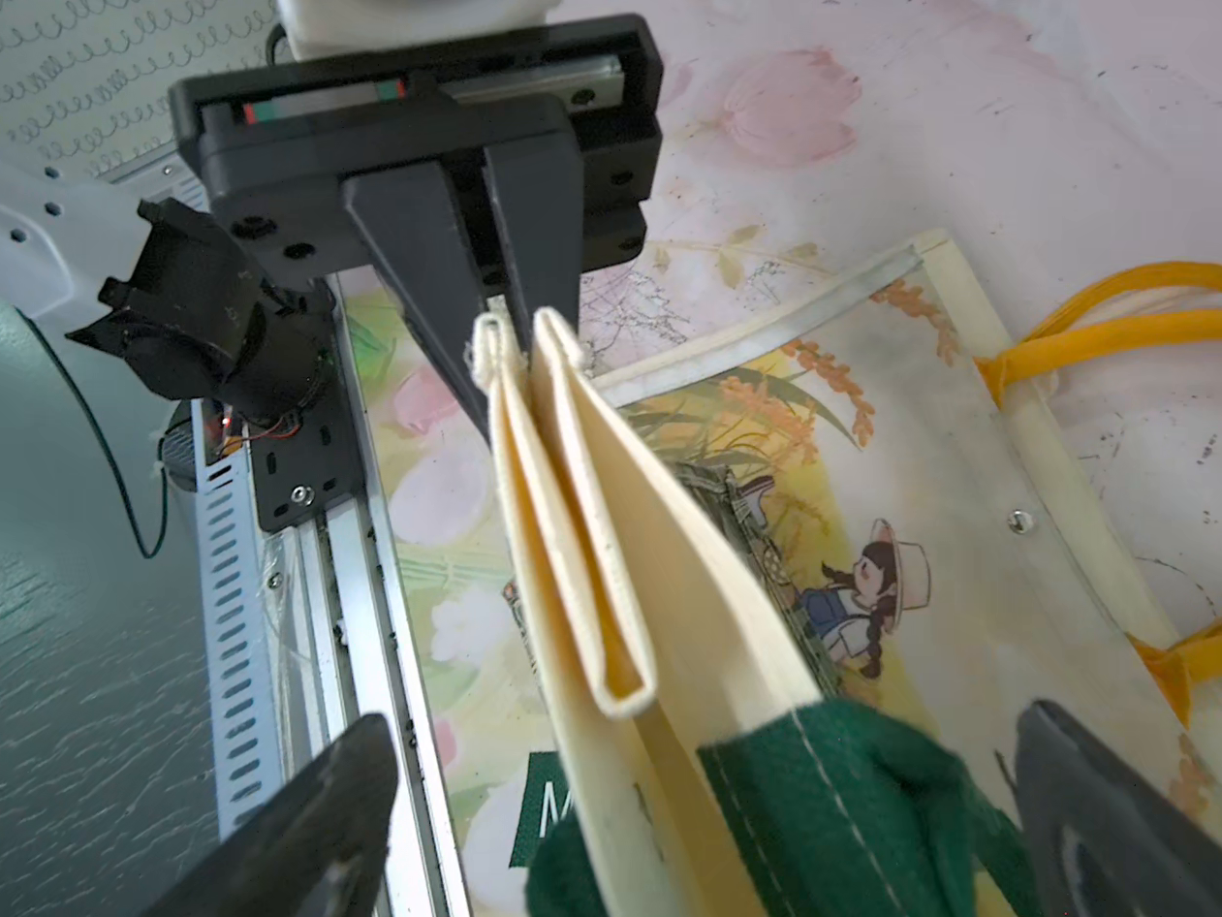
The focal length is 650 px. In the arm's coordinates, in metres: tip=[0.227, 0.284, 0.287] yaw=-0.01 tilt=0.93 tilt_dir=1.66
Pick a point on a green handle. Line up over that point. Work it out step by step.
Green handle: at (833, 812)
Where the gripper would land: (705, 745)
Gap right in the image ≈ 0.018 m
Gap up in the image ≈ -0.008 m
Image right, in the arm's axes = (cos(yaw), sin(yaw)) = (cos(-0.01), sin(-0.01)) = (1.000, -0.010)
Image up, in the arm's axes = (-sin(yaw), cos(yaw)) = (0.010, 1.000)
Move = gap right · image right + gap up · image up = 0.018 · (1.000, -0.010) + (-0.008) · (0.010, 1.000) = (0.018, -0.008) m
Goal = tip + move = (0.227, 0.284) + (0.018, -0.008) = (0.245, 0.276) m
Length of the move = √(0.018² + (-0.008)²) = 0.01970 m
Lined up to begin with (within 0.02 m)? 0.01970 < 0.02, so yes
